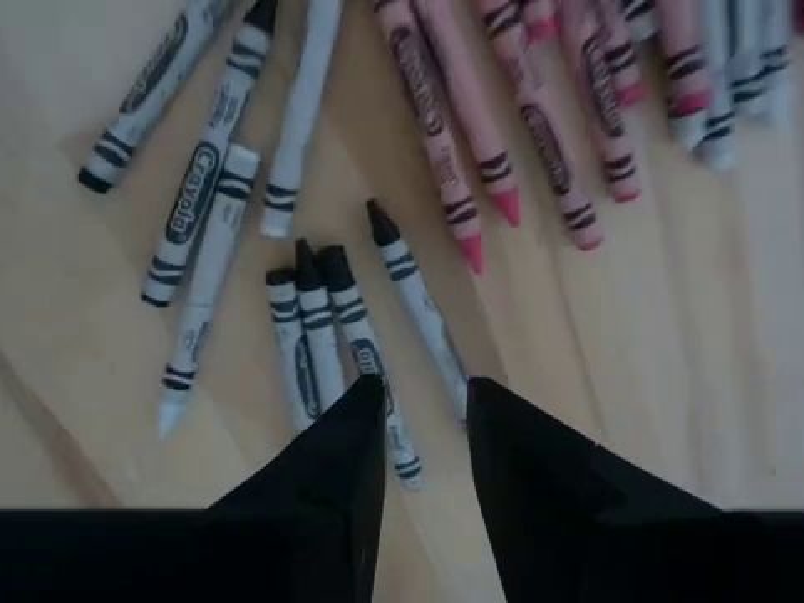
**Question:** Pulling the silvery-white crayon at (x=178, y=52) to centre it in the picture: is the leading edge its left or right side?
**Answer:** right

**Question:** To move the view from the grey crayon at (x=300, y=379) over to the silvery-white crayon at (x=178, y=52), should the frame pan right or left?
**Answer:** left

